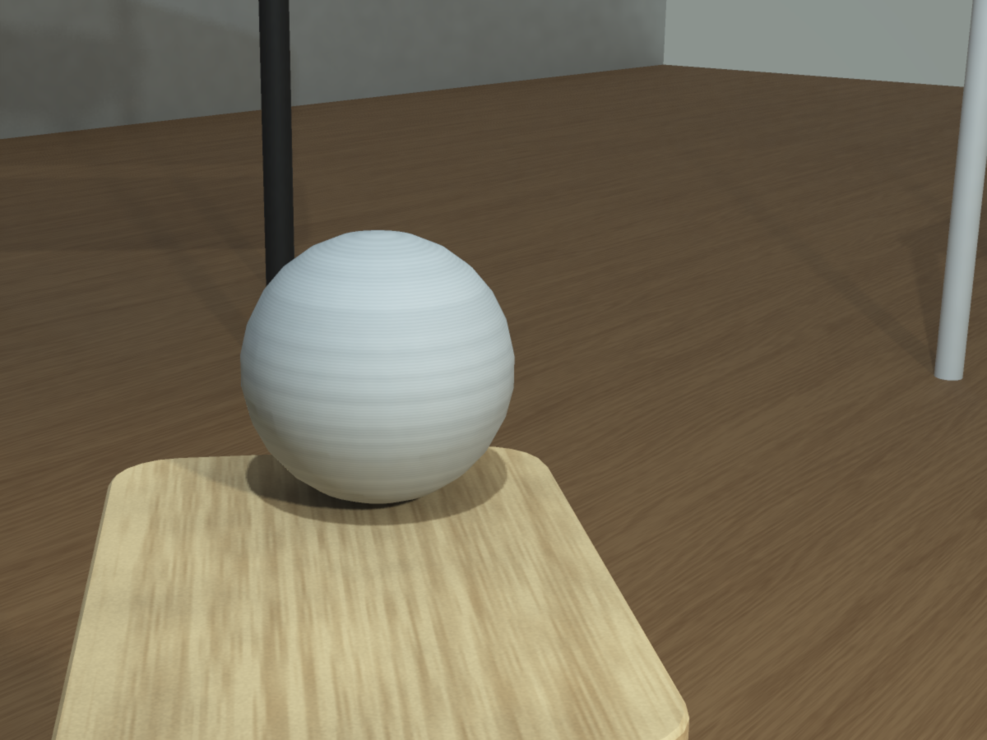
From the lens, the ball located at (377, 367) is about 334 mm away.
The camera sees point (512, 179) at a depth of 2696 mm.
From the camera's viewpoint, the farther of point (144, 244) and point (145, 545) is point (144, 244).
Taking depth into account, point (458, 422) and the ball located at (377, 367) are 24 mm apart.
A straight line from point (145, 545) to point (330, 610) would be 56 mm long.
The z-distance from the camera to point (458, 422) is 344 mm.
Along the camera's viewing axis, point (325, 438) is 340 mm out.
